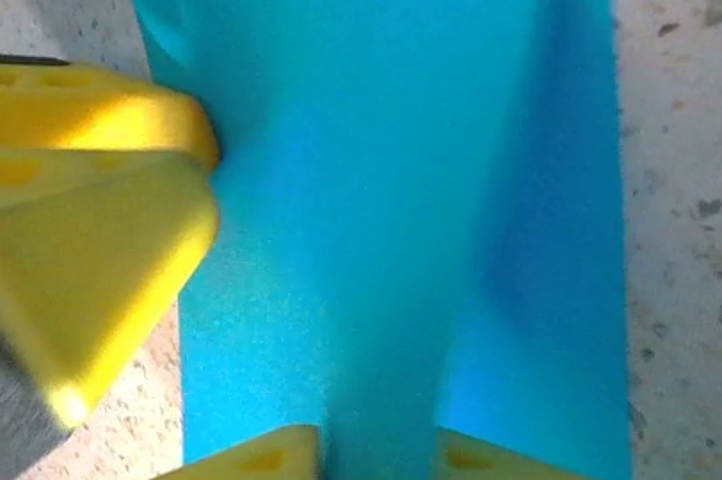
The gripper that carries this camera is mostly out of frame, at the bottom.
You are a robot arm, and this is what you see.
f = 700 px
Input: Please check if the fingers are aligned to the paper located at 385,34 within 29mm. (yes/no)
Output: No.
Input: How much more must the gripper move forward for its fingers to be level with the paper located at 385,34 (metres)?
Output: 0.031m.
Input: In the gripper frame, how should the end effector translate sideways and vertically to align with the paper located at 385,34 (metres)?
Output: Right by 0.003m / up by 0.050m.
